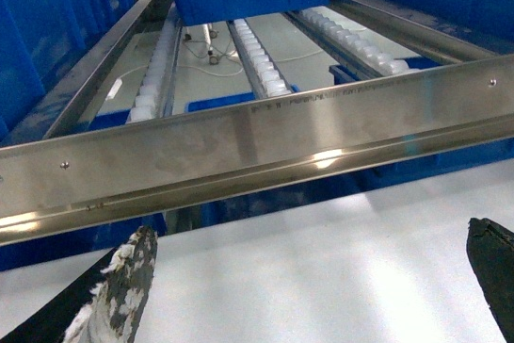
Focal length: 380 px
how far forward along the tool axis is the white rollers at (259, 71) relative to the finger tips
Reply in plain English.
The white rollers at (259, 71): 40.1 cm.

Is my end effector aligned on the white rollers at (259, 71) inside 5 cm? Write 1 for yes and 0 for no.
0

